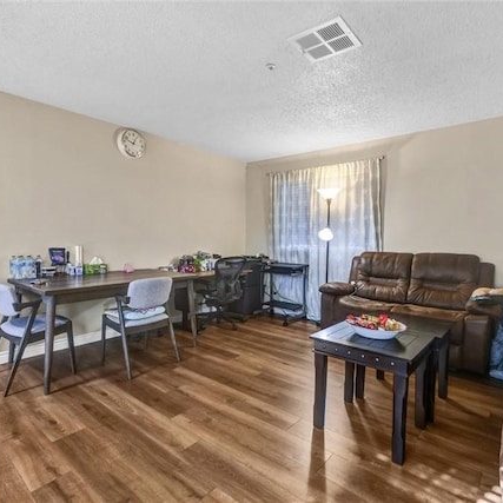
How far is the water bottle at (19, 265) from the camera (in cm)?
292.6
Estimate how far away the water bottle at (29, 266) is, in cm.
296.7
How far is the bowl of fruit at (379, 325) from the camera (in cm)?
198.9
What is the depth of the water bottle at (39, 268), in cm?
300.8
